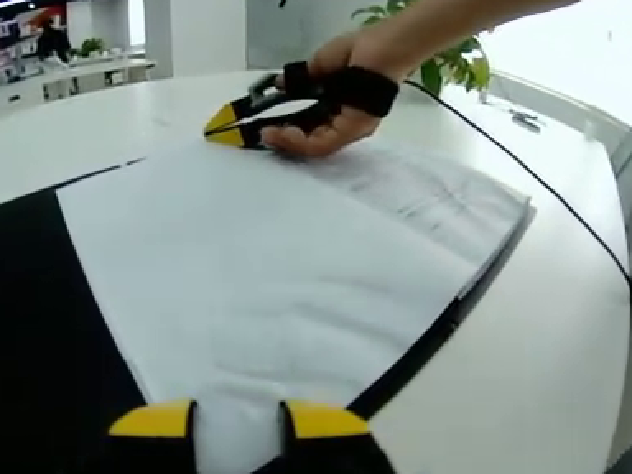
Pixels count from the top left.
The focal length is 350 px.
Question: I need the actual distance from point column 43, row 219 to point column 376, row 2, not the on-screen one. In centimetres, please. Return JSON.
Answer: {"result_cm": 300.8}

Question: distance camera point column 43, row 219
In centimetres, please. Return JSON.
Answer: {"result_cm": 21.1}

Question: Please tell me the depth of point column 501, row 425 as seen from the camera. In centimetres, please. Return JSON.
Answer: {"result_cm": 12.3}

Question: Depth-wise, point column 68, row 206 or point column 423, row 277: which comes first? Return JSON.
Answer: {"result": "point column 423, row 277"}

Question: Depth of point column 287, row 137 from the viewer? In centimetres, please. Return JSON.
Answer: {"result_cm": 29.7}

